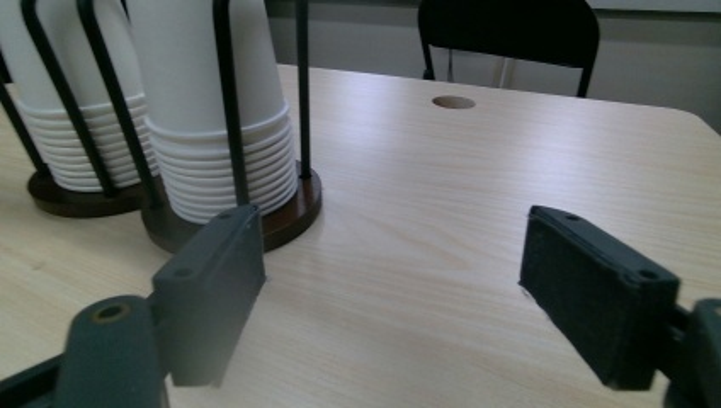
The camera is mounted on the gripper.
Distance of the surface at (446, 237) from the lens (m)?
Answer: Roughly 0.211 meters.
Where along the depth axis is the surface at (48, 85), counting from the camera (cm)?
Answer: The surface at (48, 85) sits about 19.5 centimeters away.
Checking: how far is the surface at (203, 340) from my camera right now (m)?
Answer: Its depth is about 0.065 meters.
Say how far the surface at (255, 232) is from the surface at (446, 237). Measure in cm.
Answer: 14.1 centimeters or so.
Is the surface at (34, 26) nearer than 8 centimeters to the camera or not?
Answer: no
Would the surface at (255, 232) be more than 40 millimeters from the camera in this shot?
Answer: yes
